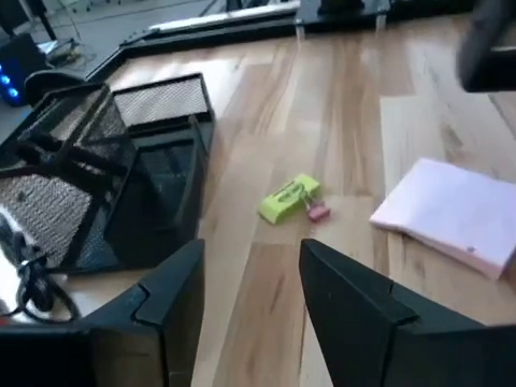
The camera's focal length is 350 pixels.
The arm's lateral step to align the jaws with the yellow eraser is 31 millimetres to the right.
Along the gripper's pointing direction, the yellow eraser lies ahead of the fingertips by 147 millimetres.
